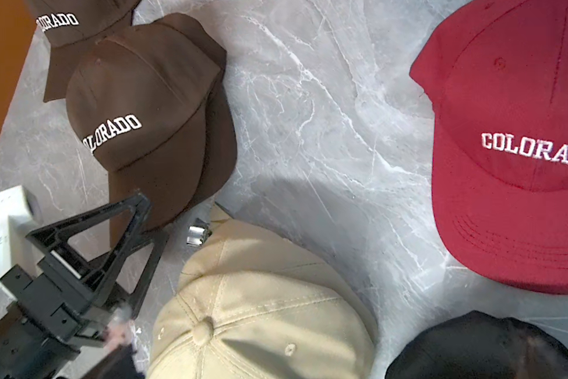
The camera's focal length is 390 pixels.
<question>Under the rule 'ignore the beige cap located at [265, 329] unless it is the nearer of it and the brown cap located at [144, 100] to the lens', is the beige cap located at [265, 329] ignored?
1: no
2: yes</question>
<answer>1</answer>
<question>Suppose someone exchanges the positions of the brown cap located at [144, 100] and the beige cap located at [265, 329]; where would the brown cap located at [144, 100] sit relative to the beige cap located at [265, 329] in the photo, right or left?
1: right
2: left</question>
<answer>1</answer>
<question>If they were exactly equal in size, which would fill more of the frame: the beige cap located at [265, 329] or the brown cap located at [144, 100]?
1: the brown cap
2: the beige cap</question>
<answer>2</answer>
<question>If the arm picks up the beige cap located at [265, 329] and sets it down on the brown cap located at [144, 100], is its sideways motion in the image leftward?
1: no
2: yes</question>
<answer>2</answer>
